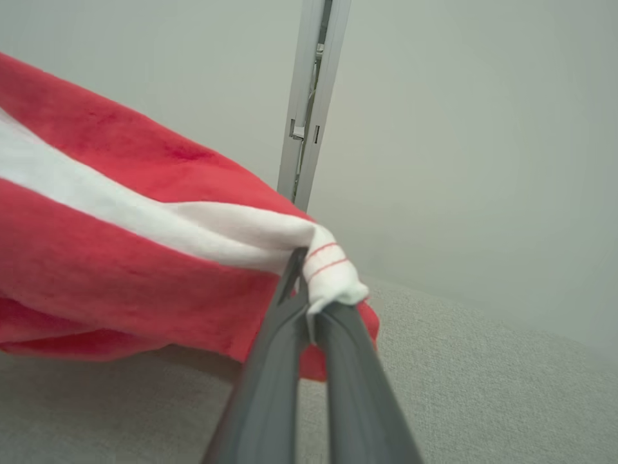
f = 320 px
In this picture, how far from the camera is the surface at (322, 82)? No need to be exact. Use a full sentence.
The camera is separated from the surface at (322, 82) by 61cm.
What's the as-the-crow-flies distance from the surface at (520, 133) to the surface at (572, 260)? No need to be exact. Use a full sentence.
The Euclidean distance from the surface at (520, 133) to the surface at (572, 260) measures 29cm.
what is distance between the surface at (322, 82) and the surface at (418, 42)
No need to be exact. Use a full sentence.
Measured in 3D, the distance from the surface at (322, 82) to the surface at (418, 42) is 18cm.
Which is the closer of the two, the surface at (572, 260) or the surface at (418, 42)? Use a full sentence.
Weighing the surface at (572, 260) against the surface at (418, 42) for camera distance, the nearer is the surface at (418, 42).
